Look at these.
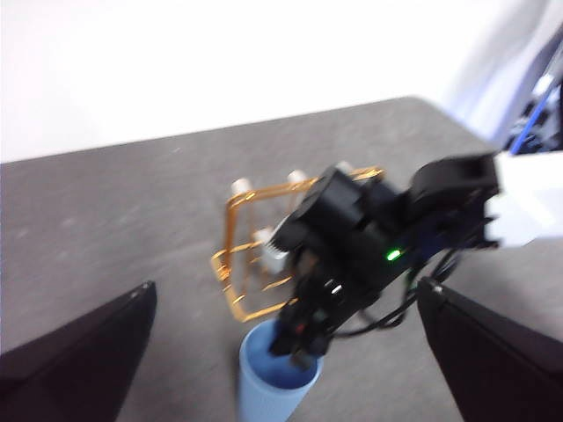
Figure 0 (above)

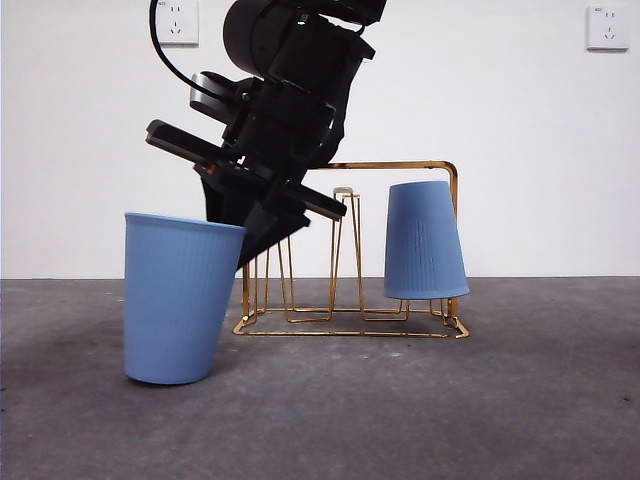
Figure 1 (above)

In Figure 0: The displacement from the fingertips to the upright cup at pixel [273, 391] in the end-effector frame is 0.6 inches to the left, 8.6 inches down and 7.0 inches forward.
